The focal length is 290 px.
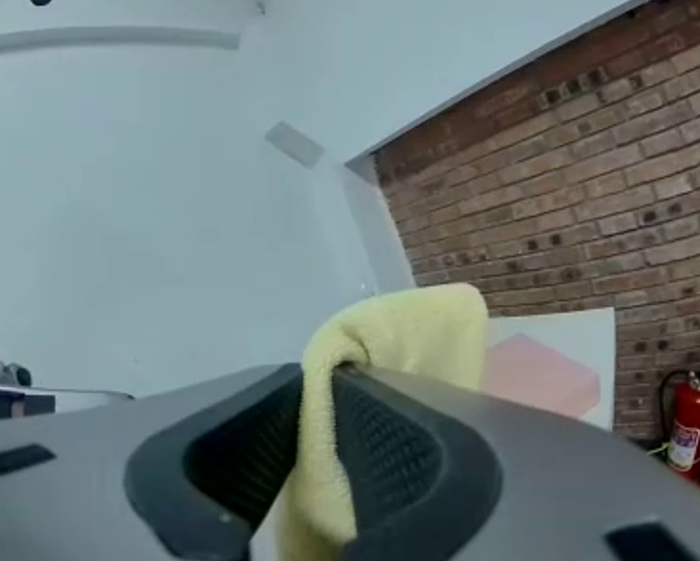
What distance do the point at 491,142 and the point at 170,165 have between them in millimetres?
1078

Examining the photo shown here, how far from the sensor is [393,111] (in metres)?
0.861

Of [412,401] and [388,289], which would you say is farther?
[388,289]

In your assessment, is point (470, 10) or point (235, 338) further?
point (235, 338)

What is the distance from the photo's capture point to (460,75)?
684 mm

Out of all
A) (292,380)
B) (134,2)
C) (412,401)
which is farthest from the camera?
(134,2)

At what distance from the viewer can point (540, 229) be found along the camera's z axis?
0.859 m

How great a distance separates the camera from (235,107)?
956mm

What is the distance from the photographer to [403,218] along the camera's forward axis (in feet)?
3.943

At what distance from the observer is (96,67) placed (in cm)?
59.2

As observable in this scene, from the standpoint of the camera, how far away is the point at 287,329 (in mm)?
1027

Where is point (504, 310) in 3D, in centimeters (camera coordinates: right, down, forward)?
(57.7, 12.4, 105.0)

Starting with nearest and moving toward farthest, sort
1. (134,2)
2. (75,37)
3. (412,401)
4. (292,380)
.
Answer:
(412,401) → (292,380) → (75,37) → (134,2)

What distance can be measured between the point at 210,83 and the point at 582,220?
4.636ft

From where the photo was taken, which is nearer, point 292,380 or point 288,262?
point 292,380

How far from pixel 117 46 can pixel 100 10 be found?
0.176 meters

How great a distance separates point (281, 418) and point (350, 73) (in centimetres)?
113.6

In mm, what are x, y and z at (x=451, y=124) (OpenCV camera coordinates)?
(373, -535, 909)

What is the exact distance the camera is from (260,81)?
102.4 cm

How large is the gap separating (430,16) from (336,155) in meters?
0.615

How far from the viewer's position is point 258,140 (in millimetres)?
1017

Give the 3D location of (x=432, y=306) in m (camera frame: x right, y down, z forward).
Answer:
(0.037, 0.012, 0.131)

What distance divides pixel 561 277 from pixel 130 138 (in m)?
1.489
